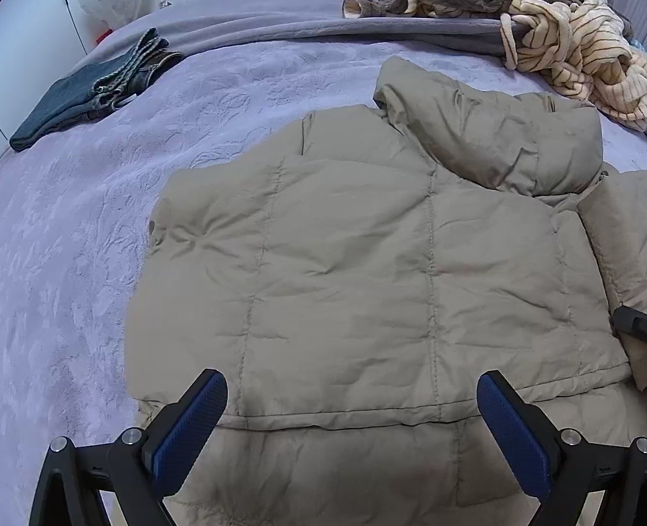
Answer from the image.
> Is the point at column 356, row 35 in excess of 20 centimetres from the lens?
Yes
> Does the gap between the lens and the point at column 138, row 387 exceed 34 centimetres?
No
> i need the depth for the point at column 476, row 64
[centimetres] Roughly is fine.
Roughly 37 centimetres from the viewpoint.
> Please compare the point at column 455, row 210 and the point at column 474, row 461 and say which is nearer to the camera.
Looks like the point at column 474, row 461.
